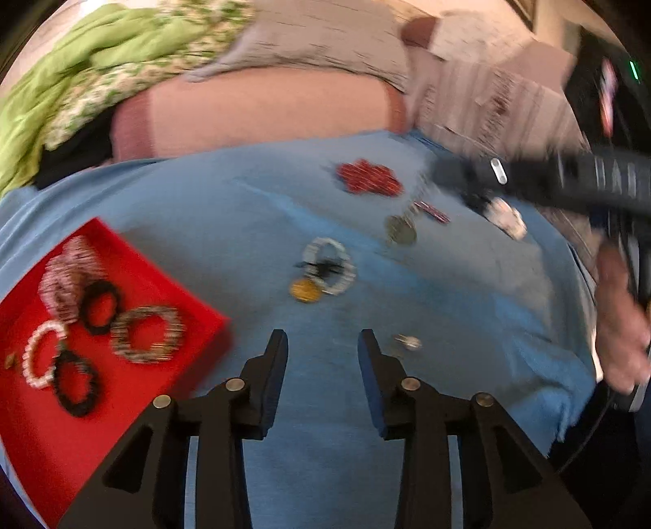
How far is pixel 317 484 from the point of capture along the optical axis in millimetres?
110

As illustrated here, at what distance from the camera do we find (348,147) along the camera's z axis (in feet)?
1.691

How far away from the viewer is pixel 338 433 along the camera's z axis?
136mm

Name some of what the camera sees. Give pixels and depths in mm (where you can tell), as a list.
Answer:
- light blue cloth (252, 212): 289 mm
- black clip (329, 265): 240 mm
- shallow square red tray (134, 260): 183 mm
- white bead bracelet (38, 357)
- round yellow pendant (305, 290): 216 mm
- striped hair clip (433, 212): 345 mm

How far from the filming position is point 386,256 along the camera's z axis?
0.864 ft

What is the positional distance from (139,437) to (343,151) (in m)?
0.547

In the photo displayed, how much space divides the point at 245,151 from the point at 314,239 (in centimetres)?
29.6

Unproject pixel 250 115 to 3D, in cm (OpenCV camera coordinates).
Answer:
(-16.3, -34.7, 45.9)

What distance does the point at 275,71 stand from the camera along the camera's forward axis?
0.439 metres

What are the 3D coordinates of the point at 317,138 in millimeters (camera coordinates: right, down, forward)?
(-17, -318, 539)

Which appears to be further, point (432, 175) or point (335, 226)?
point (335, 226)

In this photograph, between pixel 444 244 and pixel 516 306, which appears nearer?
pixel 516 306

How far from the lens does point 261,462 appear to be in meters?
0.116

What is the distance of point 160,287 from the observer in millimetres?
180

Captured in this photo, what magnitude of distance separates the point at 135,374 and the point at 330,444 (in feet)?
0.478

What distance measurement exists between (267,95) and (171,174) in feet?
0.943

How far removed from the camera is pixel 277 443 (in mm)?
127

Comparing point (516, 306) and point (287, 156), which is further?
point (287, 156)
